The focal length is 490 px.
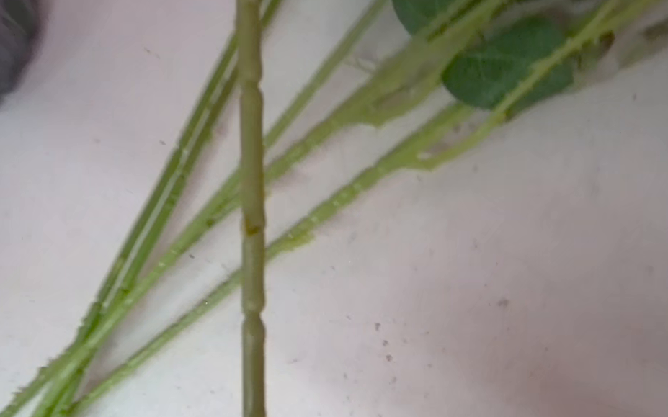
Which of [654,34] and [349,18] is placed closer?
[654,34]

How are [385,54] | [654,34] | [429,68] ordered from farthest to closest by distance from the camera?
[385,54] → [429,68] → [654,34]

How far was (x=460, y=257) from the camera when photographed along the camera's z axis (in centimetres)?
18.6

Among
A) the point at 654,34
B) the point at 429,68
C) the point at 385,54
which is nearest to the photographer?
the point at 654,34

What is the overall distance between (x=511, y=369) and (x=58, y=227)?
198 millimetres

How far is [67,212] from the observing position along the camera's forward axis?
0.695ft

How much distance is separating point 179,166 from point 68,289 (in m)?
0.074

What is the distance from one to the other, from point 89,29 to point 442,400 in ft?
0.746

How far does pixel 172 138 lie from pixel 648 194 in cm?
18.1

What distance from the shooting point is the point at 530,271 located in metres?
0.182

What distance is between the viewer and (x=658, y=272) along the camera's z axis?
17.8cm

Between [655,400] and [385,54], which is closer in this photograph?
[655,400]

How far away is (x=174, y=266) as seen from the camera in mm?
199

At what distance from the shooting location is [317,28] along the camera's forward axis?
0.218 meters

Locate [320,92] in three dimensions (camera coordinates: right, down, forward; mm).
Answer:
(-8, -44, 210)

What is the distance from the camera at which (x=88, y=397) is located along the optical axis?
0.183m

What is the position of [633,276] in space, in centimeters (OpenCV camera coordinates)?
(9.5, 2.2, 17.8)

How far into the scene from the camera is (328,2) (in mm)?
220

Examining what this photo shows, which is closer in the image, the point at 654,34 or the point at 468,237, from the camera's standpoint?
the point at 654,34

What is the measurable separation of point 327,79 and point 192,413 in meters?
0.141

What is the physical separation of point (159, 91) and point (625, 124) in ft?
0.604

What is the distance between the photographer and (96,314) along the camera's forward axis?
18.0 cm

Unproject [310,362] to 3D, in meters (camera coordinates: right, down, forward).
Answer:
(-0.010, 0.056, 0.182)
